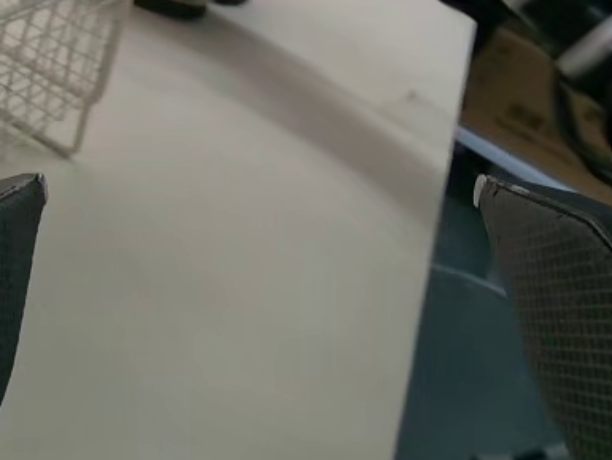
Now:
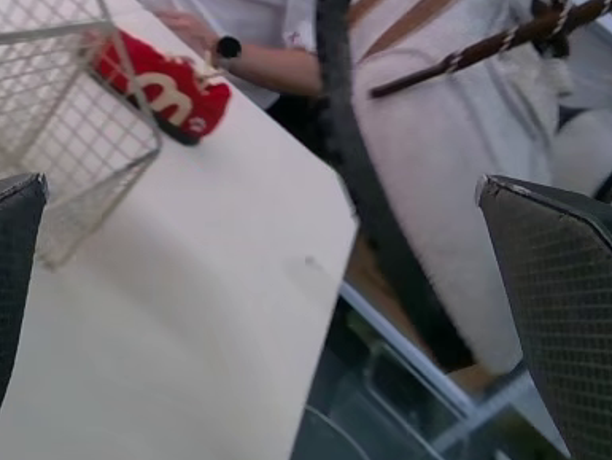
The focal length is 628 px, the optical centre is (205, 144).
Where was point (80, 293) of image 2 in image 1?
[105, 180]
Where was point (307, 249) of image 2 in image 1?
[407, 83]
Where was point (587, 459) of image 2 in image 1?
on the gripper
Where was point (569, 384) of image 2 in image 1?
on the gripper
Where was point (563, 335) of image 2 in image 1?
on the gripper
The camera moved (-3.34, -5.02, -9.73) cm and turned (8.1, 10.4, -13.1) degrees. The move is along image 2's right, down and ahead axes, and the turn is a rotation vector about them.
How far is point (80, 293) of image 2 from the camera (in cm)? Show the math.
Match in image 1: (105, 180)
Lens distortion: small
Corrected for the turn = (105, 180) rotated by (-8.1, -10.4, 13.1) degrees = (-35, 235)
Shift in x = -35 - 80 = -115 px
Pixels from centre = -35 - 205 = -240 px
Depth = (focal length * move right - pixels from centre * move ahead) / shift = (628 * (-3.34) - (-240) * (-9.73)) / (-115) = (-2097.52 - 2335.2) / (-115) = -4432.72 / (-115) = 38.5 cm
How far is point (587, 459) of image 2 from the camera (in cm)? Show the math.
Match in image 1: it moves with the camera, so can't triangulate
Depth: about 7.5 cm
